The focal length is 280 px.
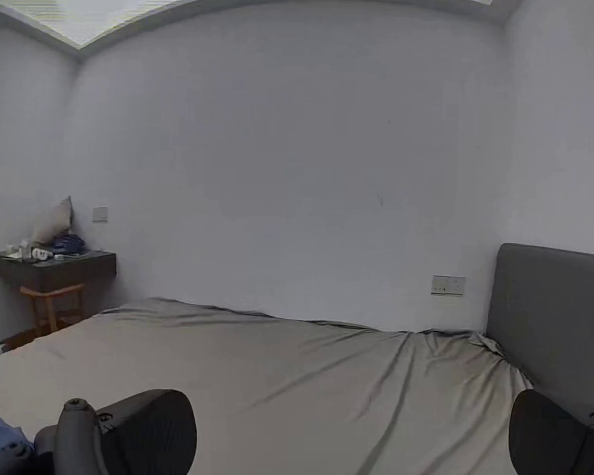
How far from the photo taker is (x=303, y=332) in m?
1.252

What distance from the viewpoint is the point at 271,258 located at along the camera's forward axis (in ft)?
4.686

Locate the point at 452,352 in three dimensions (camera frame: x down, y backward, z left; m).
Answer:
(0.497, -1.007, -0.656)

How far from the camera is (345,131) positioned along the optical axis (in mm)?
1320

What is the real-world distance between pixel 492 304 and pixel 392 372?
693 millimetres

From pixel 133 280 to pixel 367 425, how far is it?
5.382 ft

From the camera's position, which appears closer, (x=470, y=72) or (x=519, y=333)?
(x=519, y=333)

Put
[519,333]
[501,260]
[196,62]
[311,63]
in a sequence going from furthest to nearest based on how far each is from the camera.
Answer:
[196,62]
[311,63]
[501,260]
[519,333]

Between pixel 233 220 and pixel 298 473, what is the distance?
1.209 meters

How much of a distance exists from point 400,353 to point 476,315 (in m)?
0.538

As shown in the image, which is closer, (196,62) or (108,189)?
(196,62)

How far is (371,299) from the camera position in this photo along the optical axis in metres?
1.328

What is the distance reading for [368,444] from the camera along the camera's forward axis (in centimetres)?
52.9

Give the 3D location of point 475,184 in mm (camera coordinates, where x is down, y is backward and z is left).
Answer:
(-282, -1188, -868)

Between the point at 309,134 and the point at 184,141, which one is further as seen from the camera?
the point at 184,141

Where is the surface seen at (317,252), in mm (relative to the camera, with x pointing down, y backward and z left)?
(71, -1376, -97)

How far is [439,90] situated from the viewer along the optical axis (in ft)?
3.949

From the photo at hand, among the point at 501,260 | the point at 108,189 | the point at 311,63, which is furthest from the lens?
the point at 108,189

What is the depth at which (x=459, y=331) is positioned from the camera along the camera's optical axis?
3.983ft

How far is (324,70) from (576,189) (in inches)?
50.91

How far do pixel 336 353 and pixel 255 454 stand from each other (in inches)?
23.45

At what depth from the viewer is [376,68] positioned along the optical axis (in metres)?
1.270

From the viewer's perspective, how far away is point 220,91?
4.775 feet
